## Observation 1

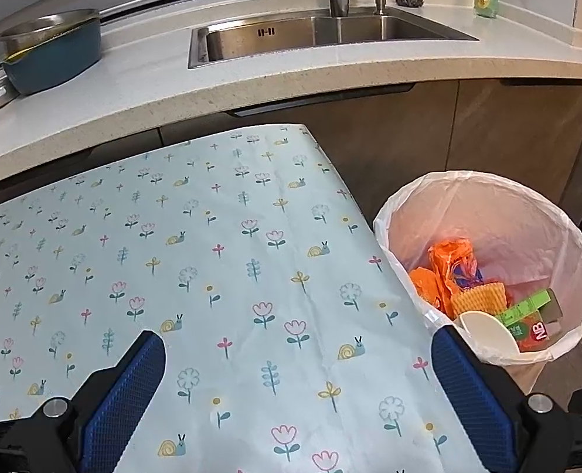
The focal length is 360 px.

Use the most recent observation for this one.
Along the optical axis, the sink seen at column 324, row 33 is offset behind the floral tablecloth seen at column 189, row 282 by 22.5 in.
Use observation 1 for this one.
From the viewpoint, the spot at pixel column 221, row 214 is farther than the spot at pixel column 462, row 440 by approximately 7.0 in.
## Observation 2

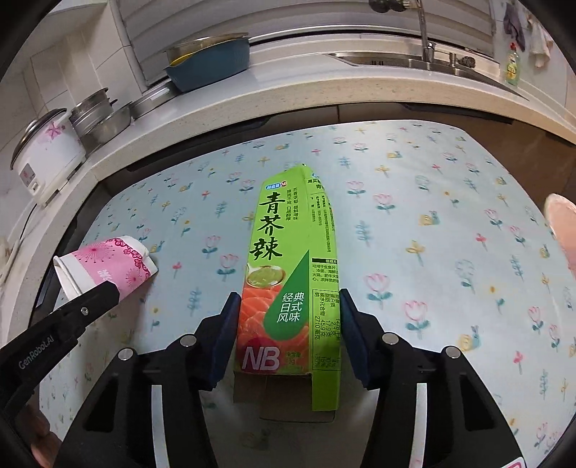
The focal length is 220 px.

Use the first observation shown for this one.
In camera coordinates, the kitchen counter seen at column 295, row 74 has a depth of 18.4 in.
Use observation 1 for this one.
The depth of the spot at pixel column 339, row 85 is 19.4 in.
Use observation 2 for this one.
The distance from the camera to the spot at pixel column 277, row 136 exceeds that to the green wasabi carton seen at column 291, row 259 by 6.6 in.
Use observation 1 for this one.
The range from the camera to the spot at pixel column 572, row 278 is 12.2 in.
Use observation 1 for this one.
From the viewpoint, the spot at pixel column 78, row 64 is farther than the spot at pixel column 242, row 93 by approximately 7.4 in.
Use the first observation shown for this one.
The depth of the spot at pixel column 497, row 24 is 29.4 in.
